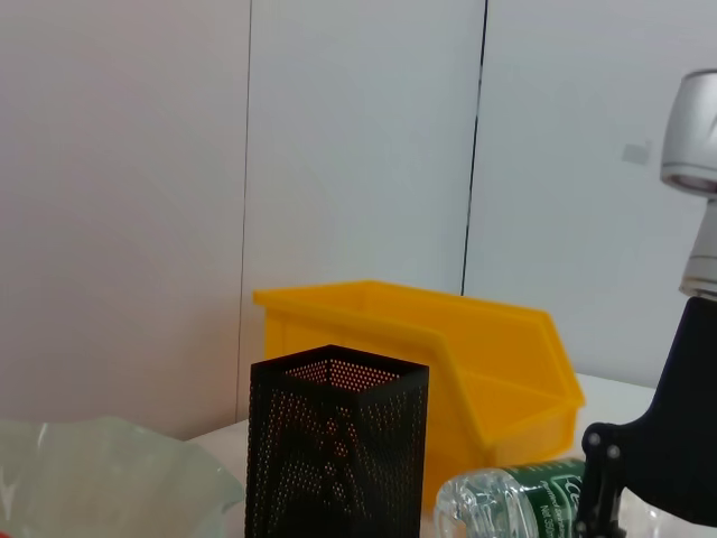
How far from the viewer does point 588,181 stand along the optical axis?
2.638 ft

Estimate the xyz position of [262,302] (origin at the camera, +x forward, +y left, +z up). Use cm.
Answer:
(52.4, 6.8, -2.4)

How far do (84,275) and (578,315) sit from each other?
581 mm

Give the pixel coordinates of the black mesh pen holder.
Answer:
(336,448)

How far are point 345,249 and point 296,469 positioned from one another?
0.371 metres

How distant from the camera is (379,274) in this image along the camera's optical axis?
75.0 centimetres

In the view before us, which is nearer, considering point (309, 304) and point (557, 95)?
point (309, 304)

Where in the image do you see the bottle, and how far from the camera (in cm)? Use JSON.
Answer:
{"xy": [515, 504], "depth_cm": 34.0}

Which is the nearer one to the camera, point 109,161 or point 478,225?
point 109,161

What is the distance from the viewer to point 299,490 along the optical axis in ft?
1.131

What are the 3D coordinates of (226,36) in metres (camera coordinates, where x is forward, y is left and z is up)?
(0.543, 0.098, 0.186)

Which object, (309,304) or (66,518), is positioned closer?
(66,518)

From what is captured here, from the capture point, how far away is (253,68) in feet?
1.868

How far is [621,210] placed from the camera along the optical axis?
78.7cm

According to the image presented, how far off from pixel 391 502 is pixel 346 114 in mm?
420

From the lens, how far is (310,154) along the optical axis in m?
0.638

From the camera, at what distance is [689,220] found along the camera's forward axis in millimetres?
750

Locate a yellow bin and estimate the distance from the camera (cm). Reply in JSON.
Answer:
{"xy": [448, 359], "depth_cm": 41.2}

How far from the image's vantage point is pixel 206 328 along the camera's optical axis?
55.8cm

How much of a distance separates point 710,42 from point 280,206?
0.490m
